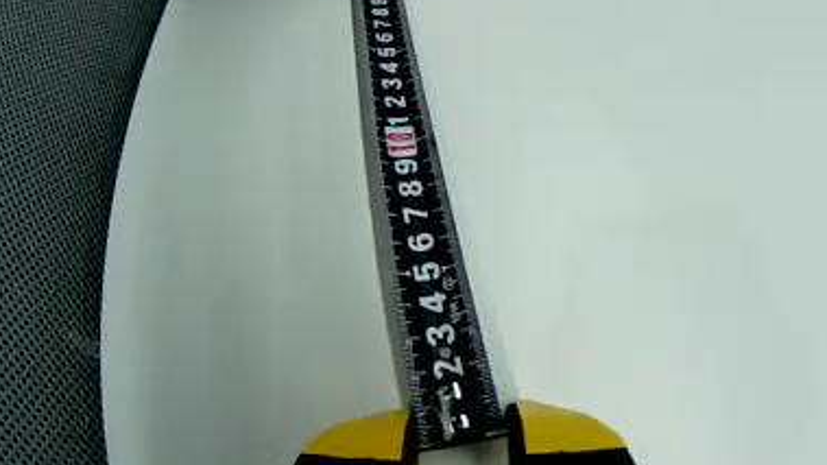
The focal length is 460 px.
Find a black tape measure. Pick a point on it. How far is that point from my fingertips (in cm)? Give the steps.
Where the fingertips would meet: pixel (479, 401), depth ≈ 12.5 cm
Black tape measure: pixel (454, 404), depth ≈ 11.8 cm
Forward = object depth - fingertip depth = 11.8 - 12.5 = -0.7 cm
Right of the fingertips ≈ -0.7 cm
Down from the fingertips ≈ -0.3 cm
Distance = √(forward² + right² + down²) = √((-0.7)² + (-0.7)² + (-0.3)²) = 1.0 cm
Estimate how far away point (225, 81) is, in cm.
20.1
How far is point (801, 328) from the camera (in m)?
0.131
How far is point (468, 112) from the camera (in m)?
0.183
